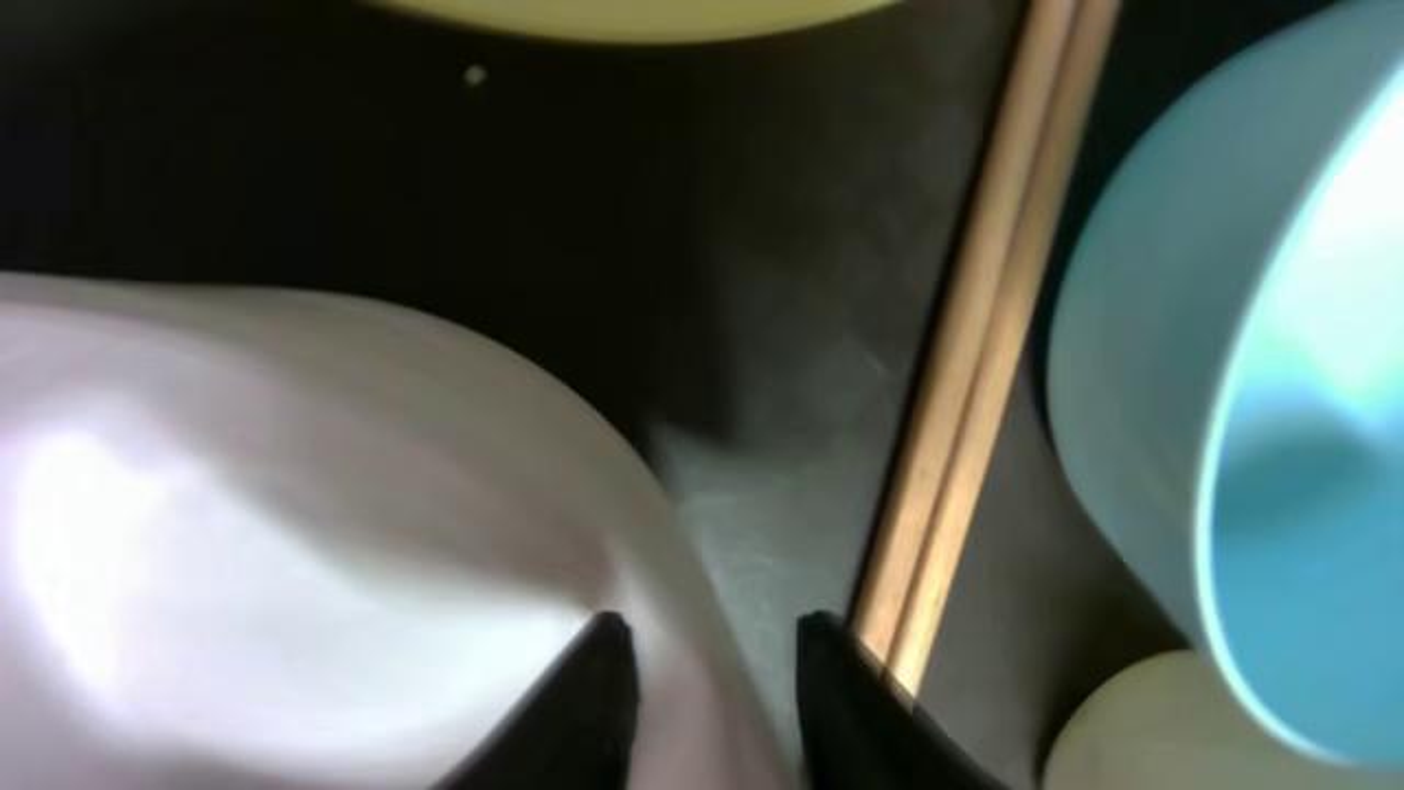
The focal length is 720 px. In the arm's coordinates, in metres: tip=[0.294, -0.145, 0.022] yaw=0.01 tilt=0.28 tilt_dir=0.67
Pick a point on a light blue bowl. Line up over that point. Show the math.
Light blue bowl: at (1225, 363)
Going straight down, the gripper lands at: (681, 593)
Offset right in the image ≈ 0.053 m
Offset up in the image ≈ 0.042 m
Image right, in the arm's axes = (cos(yaw), sin(yaw)) = (cos(0.01), sin(0.01)) = (1.000, 0.010)
Image up, in the arm's axes = (-sin(yaw), cos(yaw)) = (-0.010, 1.000)
Move = offset right × image right + offset up × image up = 0.053 × (1.000, 0.010) + 0.042 × (-0.010, 1.000) = (0.053, 0.043) m
Goal = tip + move = (0.294, -0.145) + (0.053, 0.043) = (0.347, -0.102) m
Distance to move = √(0.053² + 0.043²) = 0.068 m
Already lined up (within 0.02 m)? 0.068 ≥ 0.02, so no
